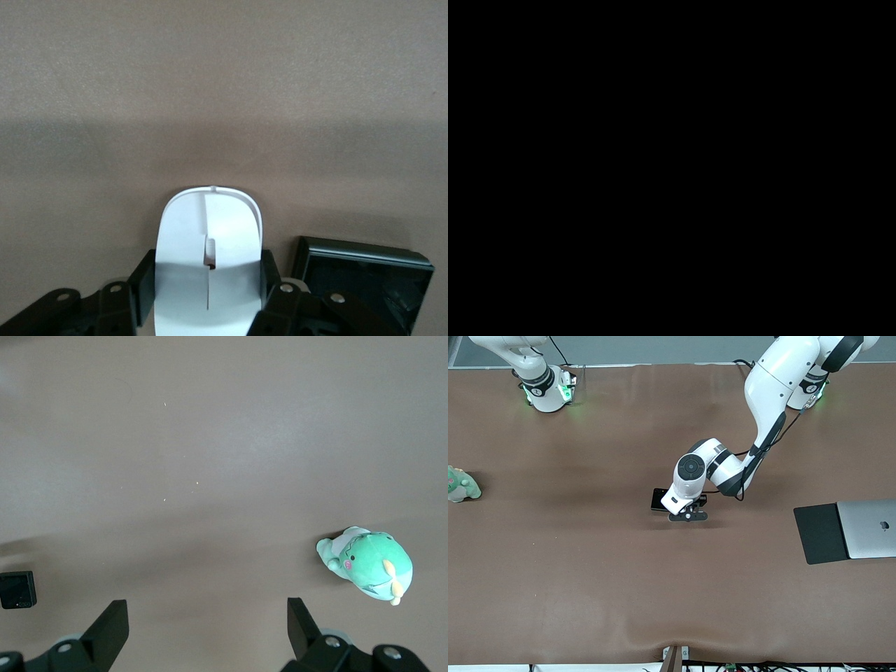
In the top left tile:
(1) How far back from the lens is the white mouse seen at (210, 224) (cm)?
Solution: 13.2 centimeters.
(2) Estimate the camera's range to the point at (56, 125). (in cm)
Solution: 14.1 centimeters.
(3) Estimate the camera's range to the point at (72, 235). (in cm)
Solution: 15.3 centimeters.
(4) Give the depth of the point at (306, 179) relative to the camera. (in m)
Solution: 0.148 meters.
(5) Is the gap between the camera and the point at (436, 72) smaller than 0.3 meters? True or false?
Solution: True.
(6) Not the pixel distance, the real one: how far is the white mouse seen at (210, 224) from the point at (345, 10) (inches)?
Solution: 4.9 inches.
